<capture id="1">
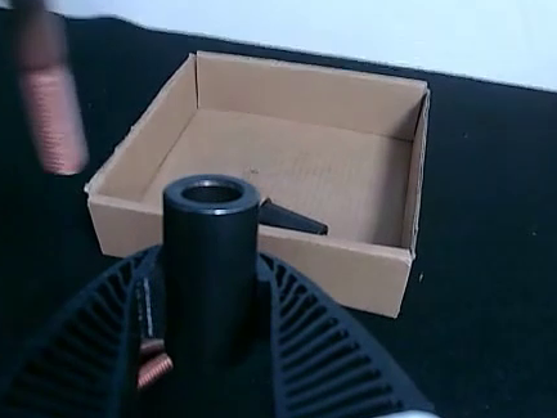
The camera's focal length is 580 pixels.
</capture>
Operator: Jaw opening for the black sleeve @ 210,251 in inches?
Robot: 0.7 inches
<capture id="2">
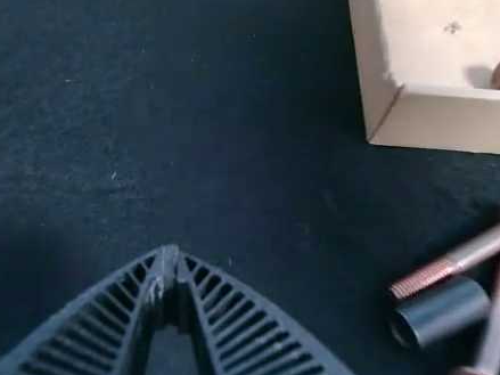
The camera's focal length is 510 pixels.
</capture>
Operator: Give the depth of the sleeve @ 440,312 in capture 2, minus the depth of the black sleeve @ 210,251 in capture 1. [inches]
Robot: 2.8 inches
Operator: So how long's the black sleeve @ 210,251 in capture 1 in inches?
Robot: 1.5 inches
